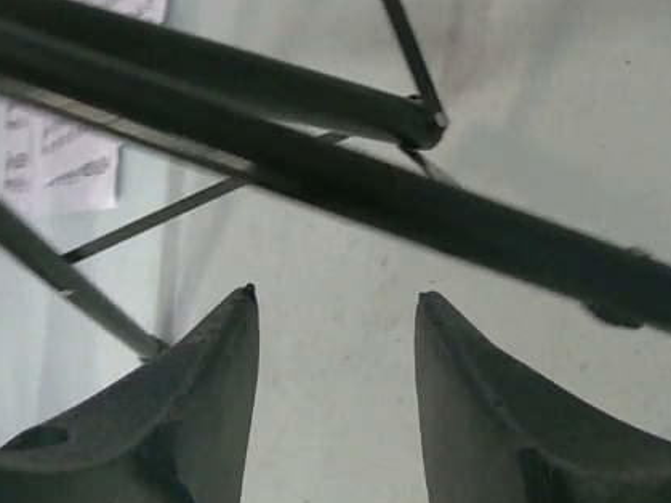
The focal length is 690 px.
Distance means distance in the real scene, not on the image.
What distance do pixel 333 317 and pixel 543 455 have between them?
272 mm

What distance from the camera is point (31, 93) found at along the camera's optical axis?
0.119 meters

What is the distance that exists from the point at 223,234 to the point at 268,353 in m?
0.075

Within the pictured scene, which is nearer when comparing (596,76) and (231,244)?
(596,76)

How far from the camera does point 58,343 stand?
53.5 centimetres

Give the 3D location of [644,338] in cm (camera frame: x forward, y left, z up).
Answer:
(23.7, -10.6, -3.0)

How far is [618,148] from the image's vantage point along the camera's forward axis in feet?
0.800

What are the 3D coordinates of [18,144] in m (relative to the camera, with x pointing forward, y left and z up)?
(0.589, 0.271, 0.091)

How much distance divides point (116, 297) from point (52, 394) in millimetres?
125

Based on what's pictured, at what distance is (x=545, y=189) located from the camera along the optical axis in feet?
0.863

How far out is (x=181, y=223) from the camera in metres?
0.425

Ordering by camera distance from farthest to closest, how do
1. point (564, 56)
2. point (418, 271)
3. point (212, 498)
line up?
1. point (418, 271)
2. point (564, 56)
3. point (212, 498)

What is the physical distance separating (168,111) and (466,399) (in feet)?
0.210

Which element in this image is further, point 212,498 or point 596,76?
point 596,76

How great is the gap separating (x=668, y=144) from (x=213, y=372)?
19.4 centimetres

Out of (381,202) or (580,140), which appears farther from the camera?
(580,140)

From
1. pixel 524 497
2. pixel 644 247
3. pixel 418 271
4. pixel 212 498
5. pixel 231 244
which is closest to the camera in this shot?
pixel 524 497

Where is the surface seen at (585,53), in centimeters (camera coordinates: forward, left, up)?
(25.3, -9.3, 7.4)

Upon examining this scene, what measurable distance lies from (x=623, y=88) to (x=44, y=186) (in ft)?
1.500

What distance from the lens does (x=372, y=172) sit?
0.342 feet

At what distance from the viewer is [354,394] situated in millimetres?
326

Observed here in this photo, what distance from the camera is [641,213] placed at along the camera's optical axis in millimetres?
238

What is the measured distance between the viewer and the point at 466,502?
8.9 cm
